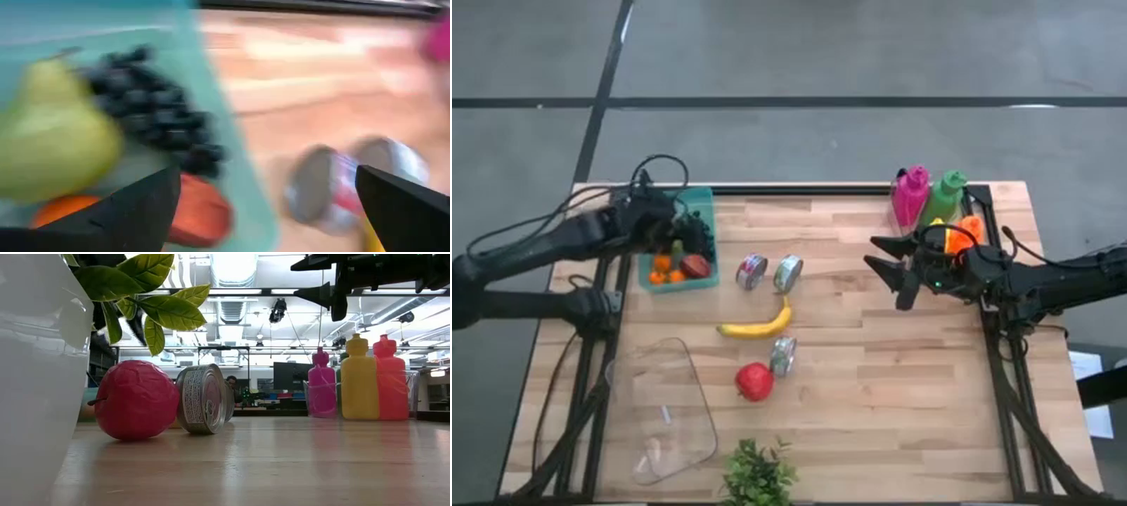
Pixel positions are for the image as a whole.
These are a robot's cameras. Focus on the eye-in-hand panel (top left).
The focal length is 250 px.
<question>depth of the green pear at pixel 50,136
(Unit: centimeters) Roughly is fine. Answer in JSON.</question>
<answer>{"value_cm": 16}</answer>
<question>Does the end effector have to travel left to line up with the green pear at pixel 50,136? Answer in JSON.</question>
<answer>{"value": true}</answer>
